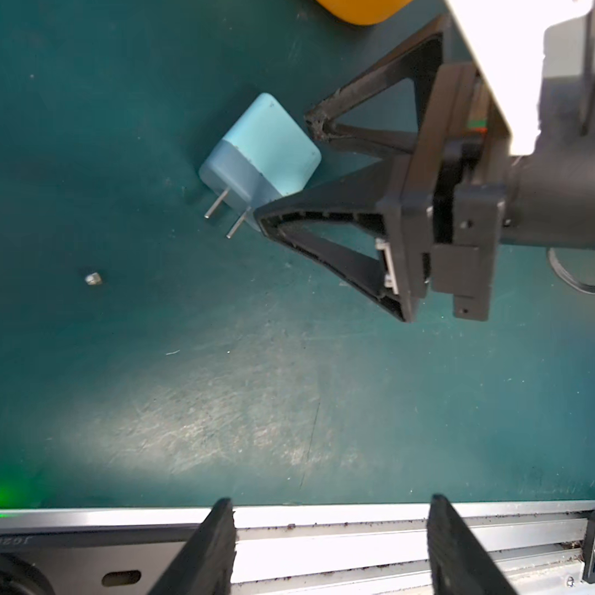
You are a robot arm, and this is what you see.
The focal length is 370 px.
the small screw near (92, 278) L/R of the jaws: Left
the small screw near (92, 278) forward offset from the fingertips along the gripper's pointing direction: 83 mm
